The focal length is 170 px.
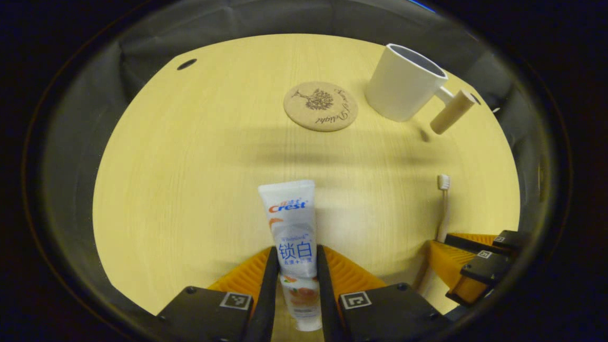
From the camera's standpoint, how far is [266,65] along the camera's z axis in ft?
0.767

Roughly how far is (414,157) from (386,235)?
0.405ft

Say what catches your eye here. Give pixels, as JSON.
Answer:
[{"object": "toothpaste", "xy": [292, 233]}]

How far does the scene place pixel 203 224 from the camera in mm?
160

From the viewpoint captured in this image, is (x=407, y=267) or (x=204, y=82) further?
(x=204, y=82)

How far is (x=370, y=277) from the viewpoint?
0.088 meters

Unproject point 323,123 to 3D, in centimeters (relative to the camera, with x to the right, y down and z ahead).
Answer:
(2.4, -6.7, 19.9)

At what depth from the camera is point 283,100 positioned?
0.209 metres

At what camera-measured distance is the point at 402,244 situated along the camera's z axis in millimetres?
164

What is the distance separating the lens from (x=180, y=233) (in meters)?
0.153

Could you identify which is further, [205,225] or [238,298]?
[205,225]

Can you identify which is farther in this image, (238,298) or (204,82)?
(204,82)

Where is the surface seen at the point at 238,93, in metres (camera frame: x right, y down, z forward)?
(-0.095, -0.134, 0.214)

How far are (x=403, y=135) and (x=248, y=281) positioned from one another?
258 millimetres

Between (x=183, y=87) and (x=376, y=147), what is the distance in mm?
349

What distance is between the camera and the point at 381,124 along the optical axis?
0.209m

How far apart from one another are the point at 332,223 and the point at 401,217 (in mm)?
89

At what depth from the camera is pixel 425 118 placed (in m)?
0.221
